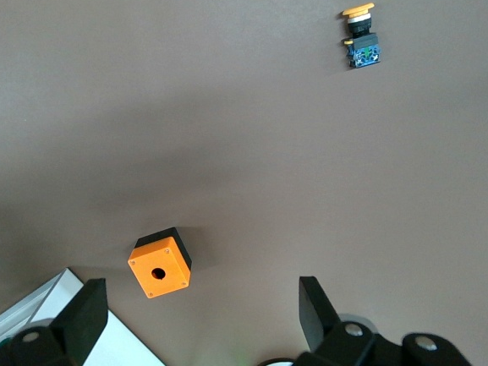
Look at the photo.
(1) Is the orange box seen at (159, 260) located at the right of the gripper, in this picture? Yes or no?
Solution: No.
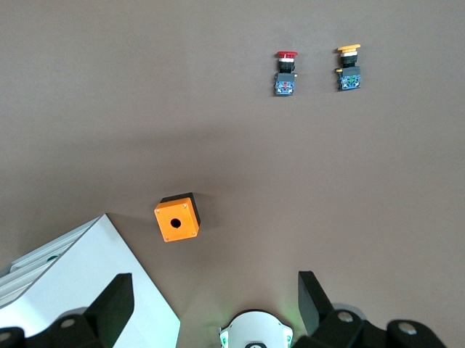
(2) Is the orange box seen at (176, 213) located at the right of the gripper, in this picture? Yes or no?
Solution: No.
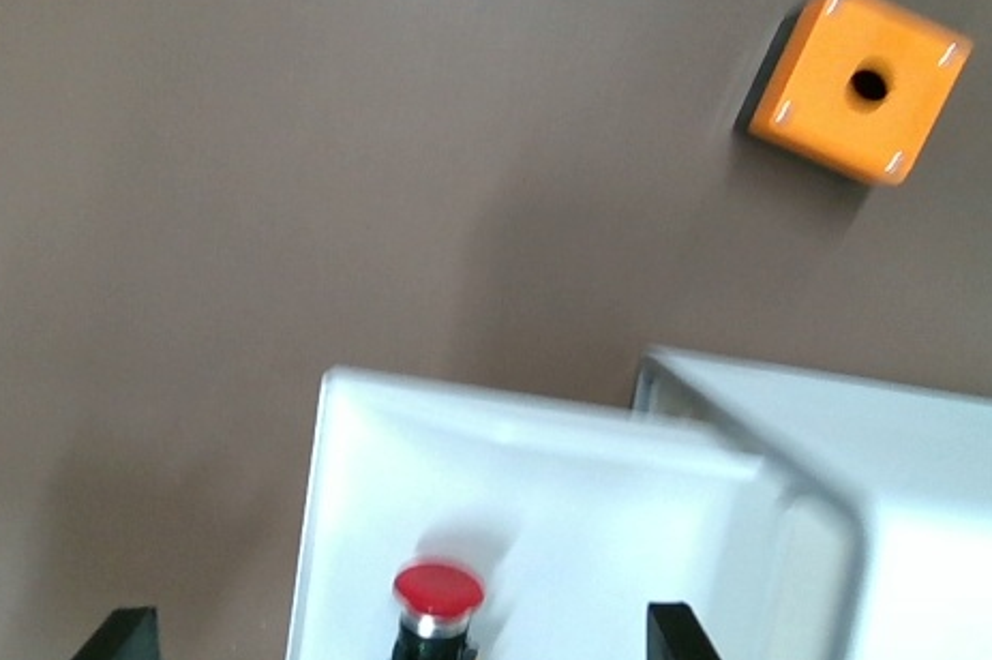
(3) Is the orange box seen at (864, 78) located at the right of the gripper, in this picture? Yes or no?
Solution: Yes.
